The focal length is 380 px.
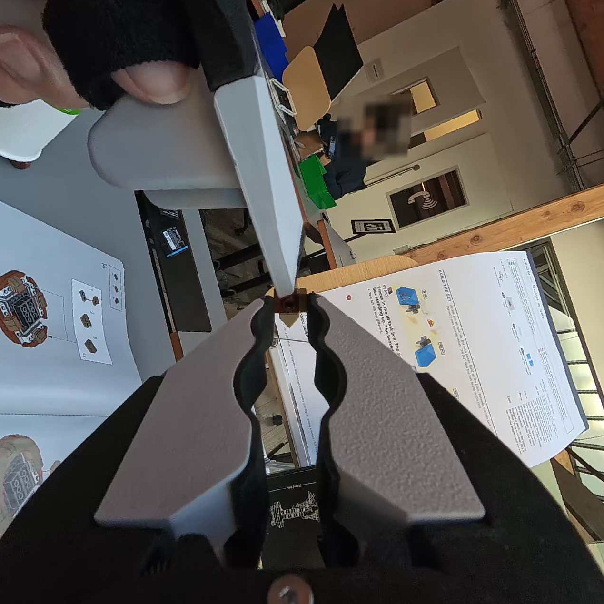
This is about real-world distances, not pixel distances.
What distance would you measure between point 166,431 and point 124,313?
16.13 inches

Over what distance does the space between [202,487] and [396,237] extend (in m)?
4.849

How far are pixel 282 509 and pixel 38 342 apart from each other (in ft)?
0.853

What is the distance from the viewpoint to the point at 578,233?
3.692 m

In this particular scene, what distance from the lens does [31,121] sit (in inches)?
13.14

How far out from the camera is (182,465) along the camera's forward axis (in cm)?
7.0

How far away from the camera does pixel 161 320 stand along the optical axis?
51.0cm

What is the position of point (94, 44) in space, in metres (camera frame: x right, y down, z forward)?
(-0.057, -0.070, 0.111)

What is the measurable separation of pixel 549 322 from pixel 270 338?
61.4 centimetres

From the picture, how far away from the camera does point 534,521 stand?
6.1cm

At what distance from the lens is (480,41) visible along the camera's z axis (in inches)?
182.67

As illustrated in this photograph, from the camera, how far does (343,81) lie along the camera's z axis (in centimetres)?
191.5

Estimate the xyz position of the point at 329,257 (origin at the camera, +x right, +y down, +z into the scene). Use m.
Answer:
(0.119, -0.189, 1.761)

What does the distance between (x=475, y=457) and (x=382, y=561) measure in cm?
2.9

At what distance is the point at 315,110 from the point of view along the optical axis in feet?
6.785

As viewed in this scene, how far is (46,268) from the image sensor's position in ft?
1.206

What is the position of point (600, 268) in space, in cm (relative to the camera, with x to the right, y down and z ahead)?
(274.0, -27.8, 361.0)
